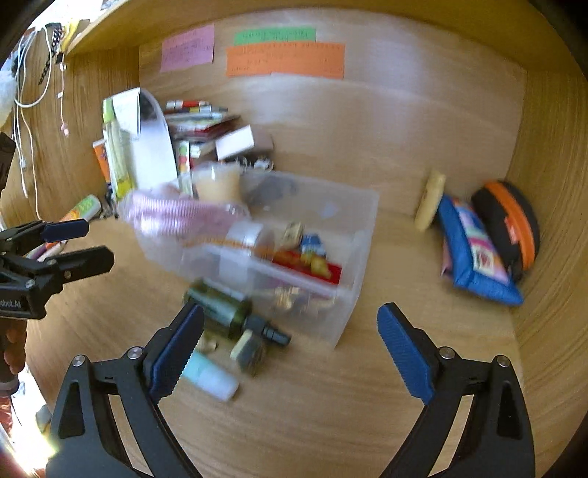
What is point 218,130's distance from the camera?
12.95 inches

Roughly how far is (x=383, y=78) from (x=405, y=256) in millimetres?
272

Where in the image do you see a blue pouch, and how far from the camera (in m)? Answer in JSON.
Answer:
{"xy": [474, 254], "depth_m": 0.199}

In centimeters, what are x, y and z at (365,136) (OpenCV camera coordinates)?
(12.1, -17.5, 32.4)

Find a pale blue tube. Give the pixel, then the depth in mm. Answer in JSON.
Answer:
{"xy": [211, 377], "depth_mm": 145}

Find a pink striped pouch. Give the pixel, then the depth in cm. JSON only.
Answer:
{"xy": [173, 215], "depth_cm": 15.0}

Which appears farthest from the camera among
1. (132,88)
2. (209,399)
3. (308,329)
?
(132,88)

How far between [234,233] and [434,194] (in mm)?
290

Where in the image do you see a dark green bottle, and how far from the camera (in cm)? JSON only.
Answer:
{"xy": [224, 307], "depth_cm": 17.2}

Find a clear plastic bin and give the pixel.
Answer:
(358,235)

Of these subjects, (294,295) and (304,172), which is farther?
(304,172)

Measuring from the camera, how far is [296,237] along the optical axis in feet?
0.882

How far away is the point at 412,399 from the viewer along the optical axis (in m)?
0.141

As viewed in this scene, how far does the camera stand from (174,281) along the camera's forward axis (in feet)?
0.769

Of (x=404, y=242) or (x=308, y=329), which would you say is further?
(x=404, y=242)

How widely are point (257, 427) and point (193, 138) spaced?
37.4cm

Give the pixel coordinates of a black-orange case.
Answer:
(511, 224)

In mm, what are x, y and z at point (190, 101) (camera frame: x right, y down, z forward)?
(-192, -274, 341)

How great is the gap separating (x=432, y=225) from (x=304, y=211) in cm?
24.1

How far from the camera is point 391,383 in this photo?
156 mm

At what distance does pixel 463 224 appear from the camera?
0.237 m

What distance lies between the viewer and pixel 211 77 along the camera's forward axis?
328mm

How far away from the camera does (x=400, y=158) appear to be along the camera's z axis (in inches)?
12.75
